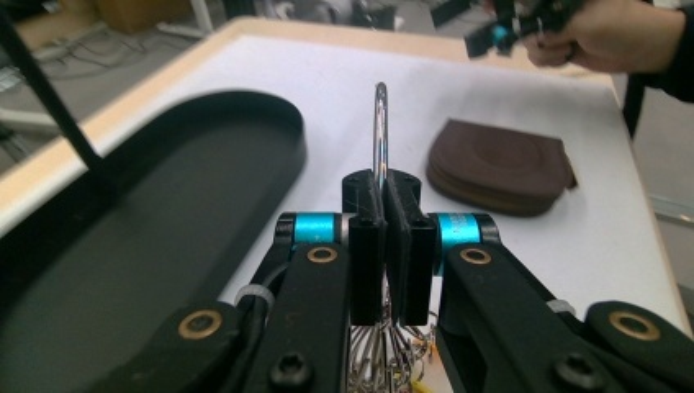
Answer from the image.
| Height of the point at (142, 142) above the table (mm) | 18 |
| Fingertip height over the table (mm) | 128 |
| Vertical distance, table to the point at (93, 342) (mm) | 0 |
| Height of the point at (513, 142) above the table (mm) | 29 |
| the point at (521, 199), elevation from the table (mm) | 21 |
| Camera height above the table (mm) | 215 |
